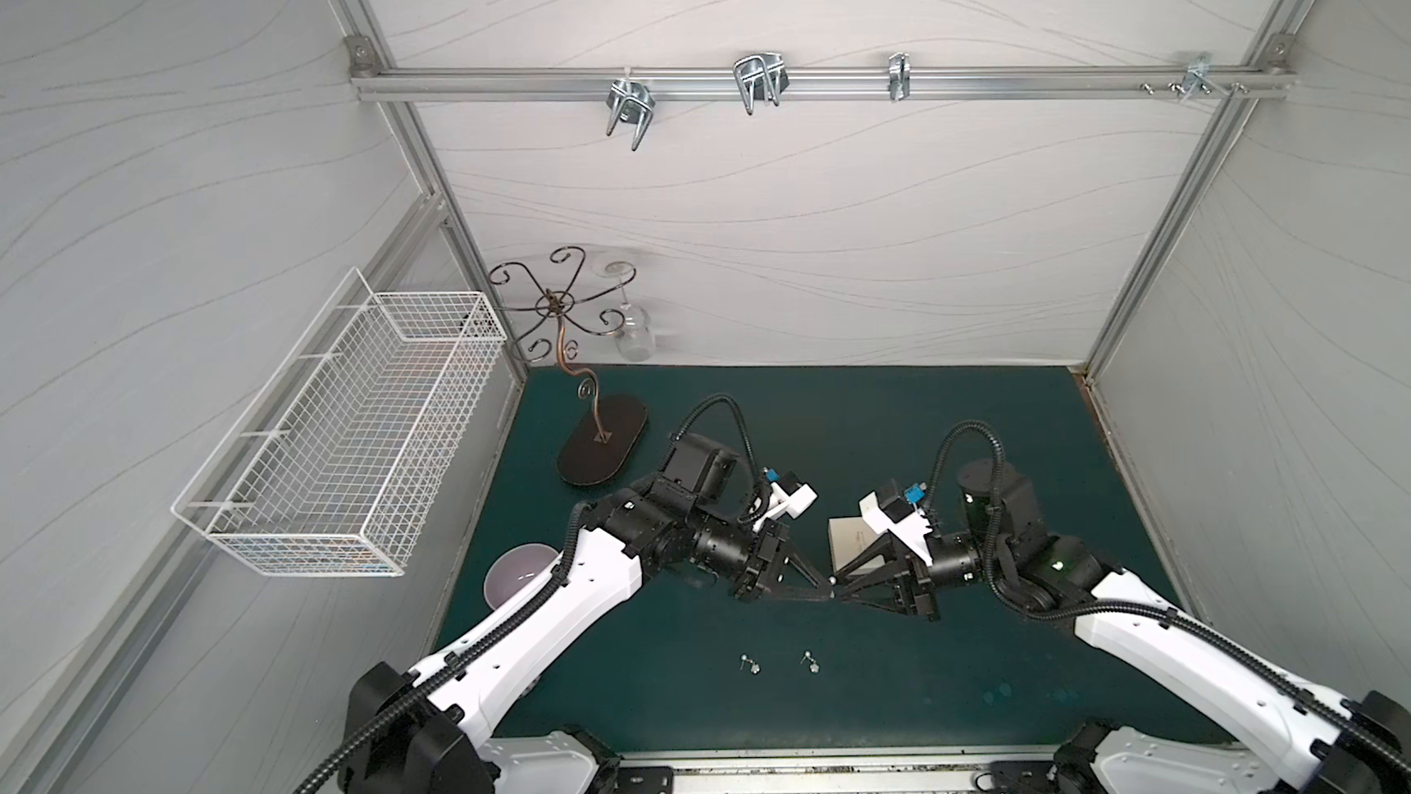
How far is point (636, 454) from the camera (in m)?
1.103
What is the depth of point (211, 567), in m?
0.567
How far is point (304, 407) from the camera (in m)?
0.659
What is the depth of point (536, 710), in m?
0.829
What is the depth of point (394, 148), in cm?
86.8
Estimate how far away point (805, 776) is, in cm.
77.5
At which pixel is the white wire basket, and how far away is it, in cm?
(334, 468), 69.2 cm
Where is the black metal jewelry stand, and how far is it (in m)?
(588, 460), 1.073 m
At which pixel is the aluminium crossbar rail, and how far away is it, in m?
(366, 83), 0.783 m
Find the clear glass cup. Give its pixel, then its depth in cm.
(634, 334), 104.1 cm
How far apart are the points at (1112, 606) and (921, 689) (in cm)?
39.4
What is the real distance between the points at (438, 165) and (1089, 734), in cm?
117.8
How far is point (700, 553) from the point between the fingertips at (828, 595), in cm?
14.7
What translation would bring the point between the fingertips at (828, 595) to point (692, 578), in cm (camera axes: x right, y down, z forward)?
-14.2, -2.8, -4.0
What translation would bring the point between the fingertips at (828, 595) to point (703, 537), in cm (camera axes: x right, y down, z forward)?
-13.1, -6.8, -3.0
